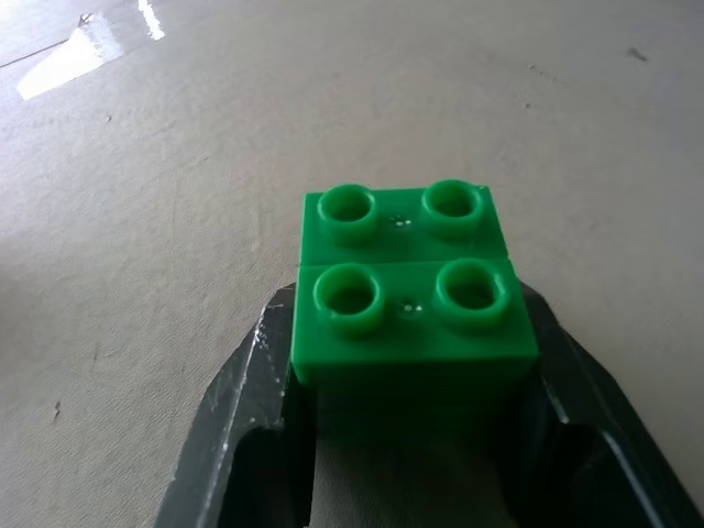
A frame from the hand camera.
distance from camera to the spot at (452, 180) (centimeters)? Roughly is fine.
roughly 8cm
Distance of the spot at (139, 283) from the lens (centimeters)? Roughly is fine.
roughly 11cm
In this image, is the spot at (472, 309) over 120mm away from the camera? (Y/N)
N
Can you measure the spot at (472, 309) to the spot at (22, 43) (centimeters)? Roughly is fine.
roughly 26cm
